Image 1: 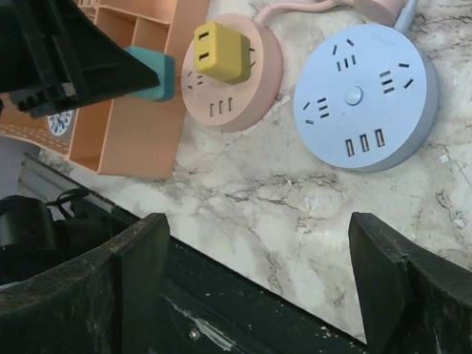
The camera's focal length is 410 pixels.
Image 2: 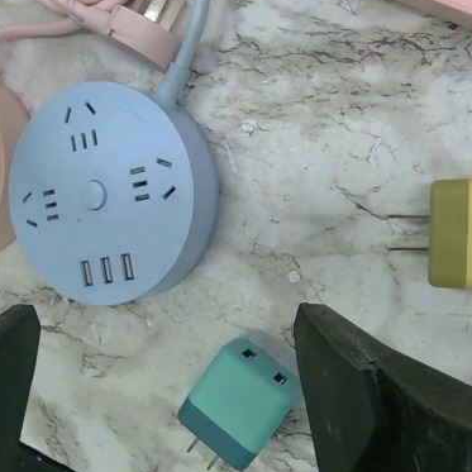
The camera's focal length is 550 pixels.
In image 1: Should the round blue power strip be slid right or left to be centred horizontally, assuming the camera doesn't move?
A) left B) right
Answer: A
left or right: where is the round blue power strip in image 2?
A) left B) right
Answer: A
